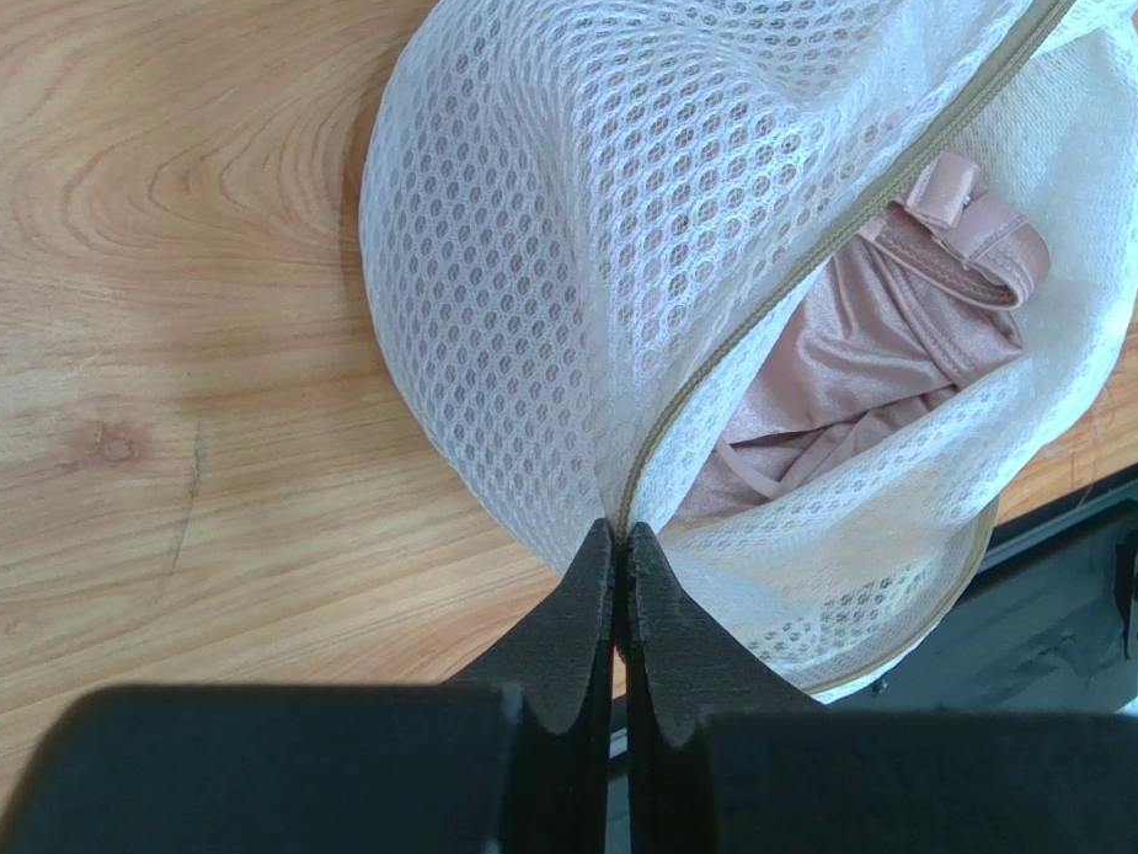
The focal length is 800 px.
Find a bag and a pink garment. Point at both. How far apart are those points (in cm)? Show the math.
Bag: at (645, 142), depth: about 13.3 cm
Pink garment: at (902, 332), depth: about 20.6 cm
Difference in the image plane: about 7.2 cm
Depth difference = 20.6 - 13.3 = 7.3 cm
Total distance = sqrt(difference in the image plane^2 + depth difference^2) = sqrt(7.2^2 + 7.3^2) = 10.3 cm
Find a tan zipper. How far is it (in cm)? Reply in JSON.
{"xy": [1027, 33], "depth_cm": 12.7}
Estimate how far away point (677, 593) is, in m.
0.107
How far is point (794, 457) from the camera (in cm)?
20.7
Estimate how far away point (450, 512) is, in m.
0.214
